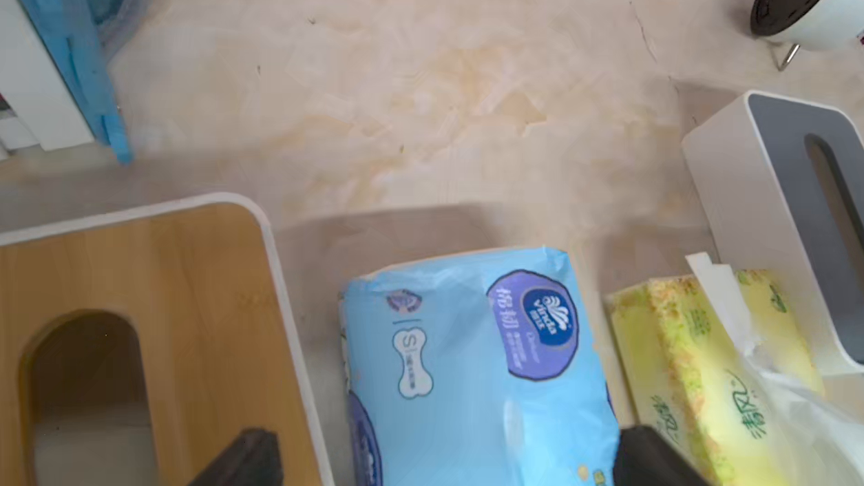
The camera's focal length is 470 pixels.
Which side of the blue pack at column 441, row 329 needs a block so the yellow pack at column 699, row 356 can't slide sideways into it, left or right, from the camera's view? right
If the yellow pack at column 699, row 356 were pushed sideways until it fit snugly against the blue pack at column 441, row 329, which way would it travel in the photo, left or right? left
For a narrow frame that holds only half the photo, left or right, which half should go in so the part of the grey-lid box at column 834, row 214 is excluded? left
